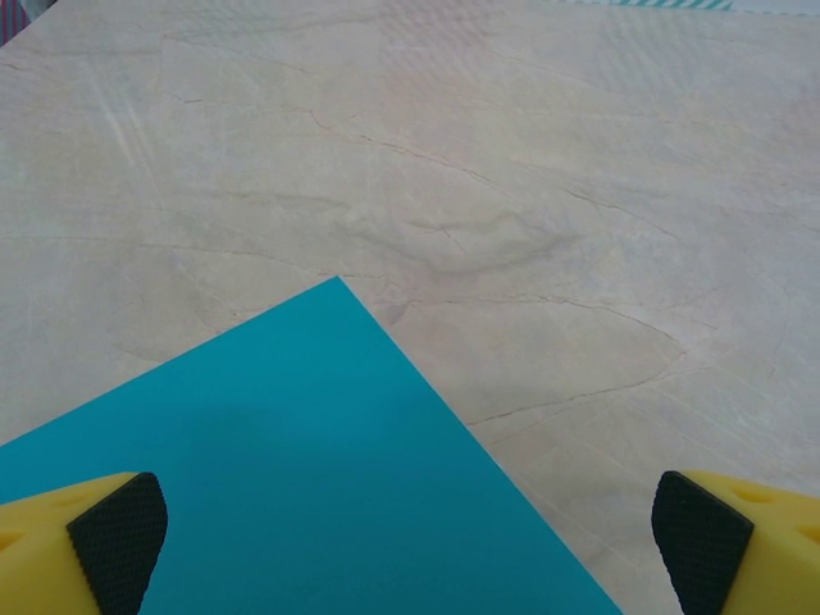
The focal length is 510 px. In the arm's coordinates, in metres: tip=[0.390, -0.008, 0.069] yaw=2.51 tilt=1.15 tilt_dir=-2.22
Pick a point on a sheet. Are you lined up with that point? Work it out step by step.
Sheet: pixel (308, 474)
Where the gripper would land if lowered straight down: (398, 567)
Error right in the image ≈ -0.026 m
Error up in the image ≈ 0.024 m
Image right, in the arm's axes = (cos(yaw), sin(yaw)) = (cos(2.51), sin(2.51)) = (-0.807, 0.590)
Image up, in the arm's axes = (-sin(yaw), cos(yaw)) = (-0.590, -0.807)
Move = error right · image right + error up · image up = -0.026 · (-0.807, 0.590) + 0.024 · (-0.590, -0.807) = (0.007, -0.035) m
New position = tip + move = (0.390, -0.008) + (0.007, -0.035) = (0.397, -0.043) m
Length of the move = √(0.007² + (-0.035)²) = 0.036 m
Lined up (within 0.02 m)? 0.036 ≥ 0.02, so no
